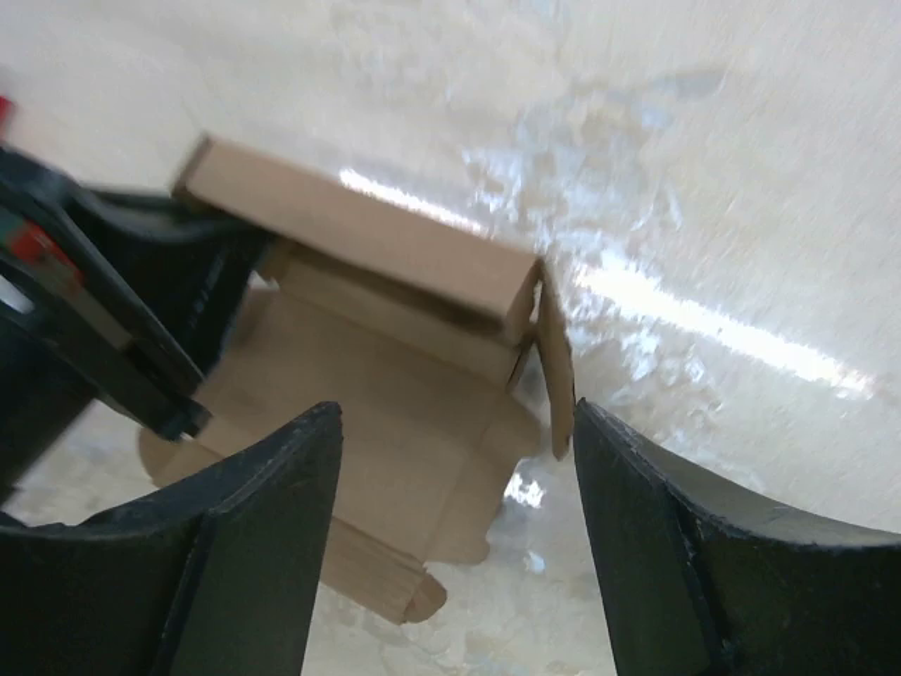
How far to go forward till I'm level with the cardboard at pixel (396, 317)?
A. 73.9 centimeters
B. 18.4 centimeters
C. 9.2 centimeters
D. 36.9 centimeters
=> C
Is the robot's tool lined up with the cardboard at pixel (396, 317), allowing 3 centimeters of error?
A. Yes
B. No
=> B
